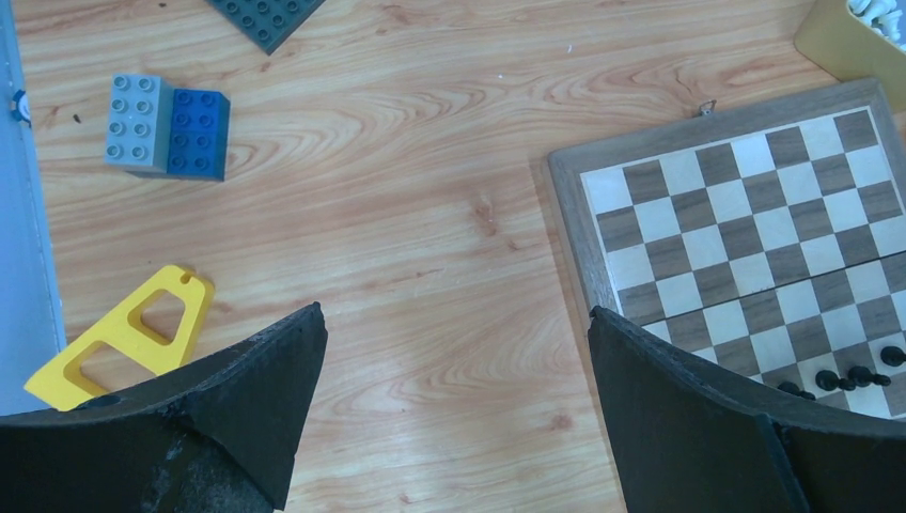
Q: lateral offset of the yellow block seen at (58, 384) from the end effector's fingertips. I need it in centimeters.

left by 27.6

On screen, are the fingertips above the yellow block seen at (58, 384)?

yes

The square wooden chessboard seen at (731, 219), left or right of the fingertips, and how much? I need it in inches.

right by 8.2

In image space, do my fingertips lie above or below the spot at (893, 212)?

below

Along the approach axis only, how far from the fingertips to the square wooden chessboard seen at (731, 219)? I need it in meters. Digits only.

0.168

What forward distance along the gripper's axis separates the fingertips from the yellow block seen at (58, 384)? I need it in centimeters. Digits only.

5.0

